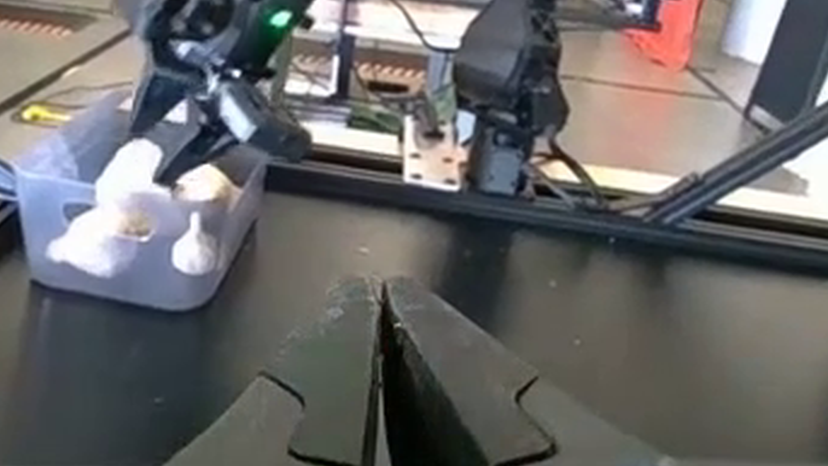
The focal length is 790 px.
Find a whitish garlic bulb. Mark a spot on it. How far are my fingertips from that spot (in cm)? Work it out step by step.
Where the fingertips would meet: pixel (384, 317), depth ≈ 11.0 cm
Whitish garlic bulb: pixel (196, 249), depth ≈ 46.9 cm
Forward = object depth - fingertip depth = 46.9 - 11.0 = 35.9 cm
Right of the fingertips ≈ -7.9 cm
Down from the fingertips ≈ 2.3 cm
Distance = √(forward² + right² + down²) = √(35.9² + (-7.9)² + 2.3²) = 36.8 cm
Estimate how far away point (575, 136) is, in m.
3.347
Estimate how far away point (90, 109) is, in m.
0.595
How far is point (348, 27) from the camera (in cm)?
168.2
